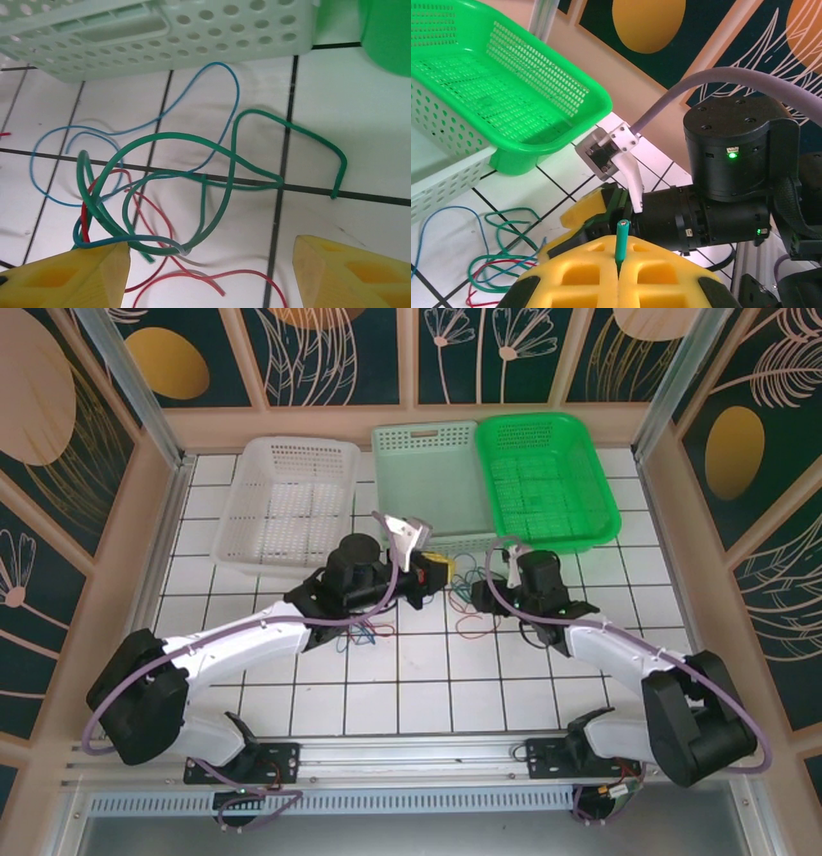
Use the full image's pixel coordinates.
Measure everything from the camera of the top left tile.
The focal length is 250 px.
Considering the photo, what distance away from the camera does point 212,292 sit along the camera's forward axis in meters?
0.153

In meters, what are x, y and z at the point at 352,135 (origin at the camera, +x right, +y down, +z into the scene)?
(0.088, -0.013, 0.150)

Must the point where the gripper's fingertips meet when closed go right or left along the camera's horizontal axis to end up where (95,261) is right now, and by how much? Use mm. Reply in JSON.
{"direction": "left", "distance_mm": 34}

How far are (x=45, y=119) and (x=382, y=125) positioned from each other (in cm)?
28.9

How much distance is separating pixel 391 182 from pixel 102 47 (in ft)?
0.683

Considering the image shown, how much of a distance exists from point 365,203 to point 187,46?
0.486 feet

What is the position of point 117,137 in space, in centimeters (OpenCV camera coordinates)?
(-7.5, -1.7, 21.5)

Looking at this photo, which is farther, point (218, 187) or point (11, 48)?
point (11, 48)

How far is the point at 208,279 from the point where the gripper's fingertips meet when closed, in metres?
0.076

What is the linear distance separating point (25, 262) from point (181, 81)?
0.657ft

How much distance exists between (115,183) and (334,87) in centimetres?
17.3

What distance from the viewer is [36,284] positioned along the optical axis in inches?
2.61

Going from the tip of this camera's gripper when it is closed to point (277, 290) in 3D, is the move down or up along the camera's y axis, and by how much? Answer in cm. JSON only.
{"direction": "down", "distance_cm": 4.0}

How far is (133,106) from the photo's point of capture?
218mm

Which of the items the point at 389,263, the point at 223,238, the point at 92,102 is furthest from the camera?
the point at 92,102

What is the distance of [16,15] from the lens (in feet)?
0.713

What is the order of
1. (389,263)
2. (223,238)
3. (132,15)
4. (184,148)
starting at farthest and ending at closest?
(184,148), (223,238), (132,15), (389,263)

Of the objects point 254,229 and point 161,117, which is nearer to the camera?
point 254,229

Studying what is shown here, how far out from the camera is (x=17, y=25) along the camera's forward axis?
163 millimetres

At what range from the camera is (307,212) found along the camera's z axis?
14.8cm

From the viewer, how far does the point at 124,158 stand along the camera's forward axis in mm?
205

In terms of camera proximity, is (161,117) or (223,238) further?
(161,117)

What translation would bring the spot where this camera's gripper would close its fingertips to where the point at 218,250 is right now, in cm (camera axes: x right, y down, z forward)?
(0.6, 2.5, 6.6)

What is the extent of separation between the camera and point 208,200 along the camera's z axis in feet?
0.560

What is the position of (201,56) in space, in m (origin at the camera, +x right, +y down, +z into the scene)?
(-0.003, -0.074, 0.187)

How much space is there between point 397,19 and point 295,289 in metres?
0.139

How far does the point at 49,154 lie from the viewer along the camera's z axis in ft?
0.785
